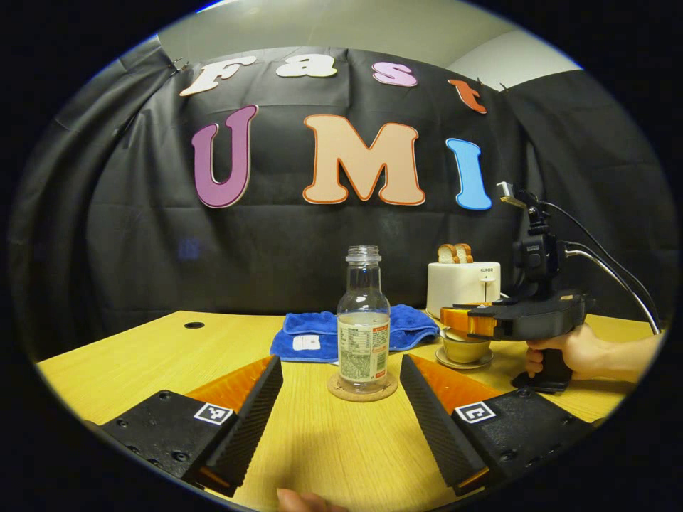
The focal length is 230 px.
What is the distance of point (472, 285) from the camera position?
0.39 m

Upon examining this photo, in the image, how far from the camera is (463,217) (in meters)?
0.59

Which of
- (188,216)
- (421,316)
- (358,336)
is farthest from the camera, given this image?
(188,216)

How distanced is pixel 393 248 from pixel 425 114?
1.676 feet

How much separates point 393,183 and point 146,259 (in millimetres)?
759

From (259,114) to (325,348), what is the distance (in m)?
0.67

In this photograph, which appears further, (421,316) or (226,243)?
(226,243)

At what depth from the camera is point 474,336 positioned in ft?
0.70

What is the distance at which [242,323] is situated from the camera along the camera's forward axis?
1.604 ft

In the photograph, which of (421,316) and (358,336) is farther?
(421,316)

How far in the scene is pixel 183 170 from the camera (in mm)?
480

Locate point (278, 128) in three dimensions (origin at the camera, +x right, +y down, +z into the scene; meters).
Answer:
(-0.166, -0.385, 0.499)

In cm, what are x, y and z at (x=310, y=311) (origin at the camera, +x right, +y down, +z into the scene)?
(-8.1, 16.6, 57.5)

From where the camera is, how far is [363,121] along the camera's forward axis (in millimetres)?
528

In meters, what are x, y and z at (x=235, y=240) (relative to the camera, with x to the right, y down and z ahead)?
(-0.265, -0.046, 0.526)

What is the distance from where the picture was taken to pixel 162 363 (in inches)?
9.13

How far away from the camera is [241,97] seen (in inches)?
18.72

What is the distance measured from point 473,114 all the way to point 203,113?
2.900ft

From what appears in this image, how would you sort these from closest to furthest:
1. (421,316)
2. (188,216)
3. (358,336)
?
(358,336) < (421,316) < (188,216)

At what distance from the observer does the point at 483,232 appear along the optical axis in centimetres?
57.8

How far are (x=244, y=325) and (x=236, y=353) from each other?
0.16 m

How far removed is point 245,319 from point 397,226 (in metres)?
0.47

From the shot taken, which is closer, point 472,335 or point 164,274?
point 472,335
